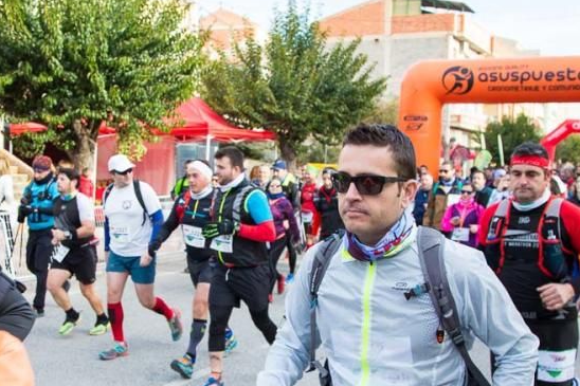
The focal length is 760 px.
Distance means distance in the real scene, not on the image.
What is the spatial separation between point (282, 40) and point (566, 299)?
24.3 metres

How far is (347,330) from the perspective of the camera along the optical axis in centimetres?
252

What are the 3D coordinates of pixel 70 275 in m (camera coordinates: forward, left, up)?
(8.26, 2.44, -0.91)

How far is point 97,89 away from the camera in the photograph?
14994 mm

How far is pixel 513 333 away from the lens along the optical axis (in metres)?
2.47

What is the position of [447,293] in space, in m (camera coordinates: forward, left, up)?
(2.43, -0.50, -0.32)

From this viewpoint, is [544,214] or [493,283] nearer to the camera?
[493,283]

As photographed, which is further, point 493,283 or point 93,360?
point 93,360

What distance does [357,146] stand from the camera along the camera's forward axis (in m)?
2.64

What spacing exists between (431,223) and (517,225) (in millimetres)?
8064

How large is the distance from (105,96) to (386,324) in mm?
13316

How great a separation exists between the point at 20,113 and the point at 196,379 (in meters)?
10.4

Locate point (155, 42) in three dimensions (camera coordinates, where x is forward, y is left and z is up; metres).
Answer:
(15.91, 2.81, 3.11)

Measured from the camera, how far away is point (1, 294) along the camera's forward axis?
2.62 m

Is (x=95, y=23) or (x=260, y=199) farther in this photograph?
(x=95, y=23)

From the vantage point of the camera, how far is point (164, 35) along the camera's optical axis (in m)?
16.0

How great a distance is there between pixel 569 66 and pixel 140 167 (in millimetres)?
14789

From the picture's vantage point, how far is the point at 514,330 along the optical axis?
97.4 inches

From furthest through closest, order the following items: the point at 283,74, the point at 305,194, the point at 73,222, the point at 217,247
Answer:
the point at 283,74 → the point at 305,194 → the point at 73,222 → the point at 217,247

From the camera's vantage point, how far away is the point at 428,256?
249 centimetres

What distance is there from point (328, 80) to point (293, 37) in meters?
2.08

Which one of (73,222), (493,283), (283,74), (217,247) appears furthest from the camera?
(283,74)

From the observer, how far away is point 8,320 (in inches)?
104
